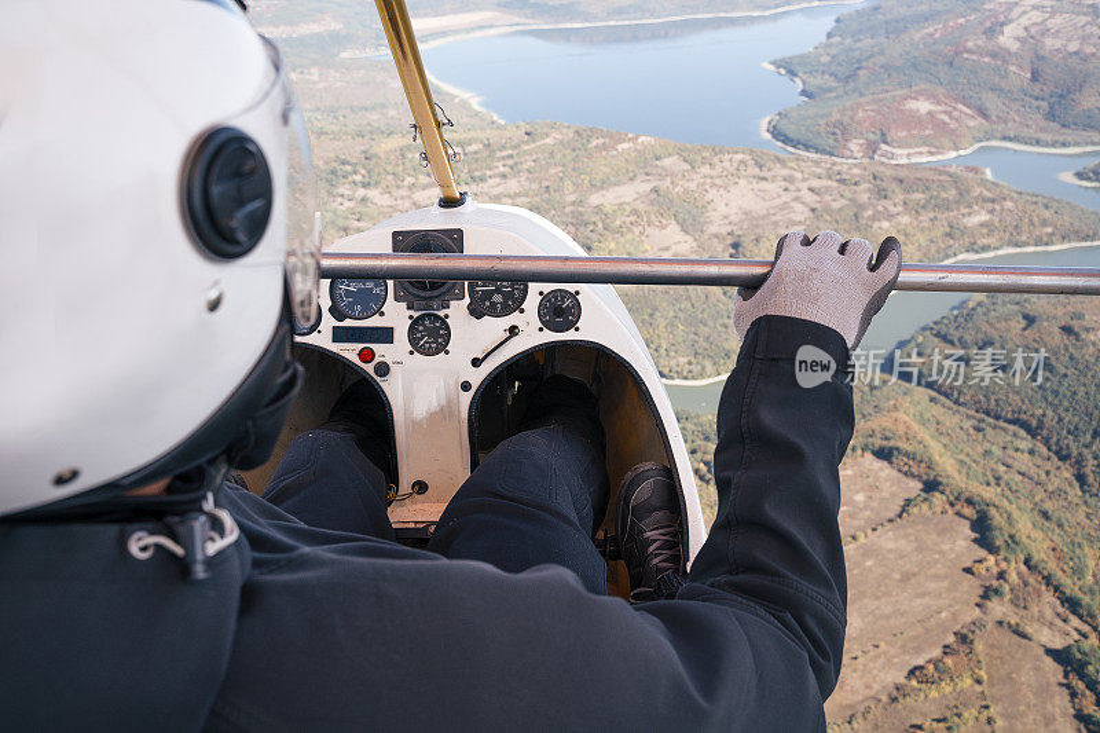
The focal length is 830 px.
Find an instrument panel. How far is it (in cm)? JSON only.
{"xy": [435, 311], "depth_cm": 120.3}
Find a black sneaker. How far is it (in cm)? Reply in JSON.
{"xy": [651, 532], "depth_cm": 105.5}
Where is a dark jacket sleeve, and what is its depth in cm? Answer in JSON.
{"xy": [781, 495], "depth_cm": 62.0}
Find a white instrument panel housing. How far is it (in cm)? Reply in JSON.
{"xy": [473, 337], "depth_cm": 119.5}
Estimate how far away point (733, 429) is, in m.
0.673
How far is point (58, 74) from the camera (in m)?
0.441
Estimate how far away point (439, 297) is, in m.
1.201
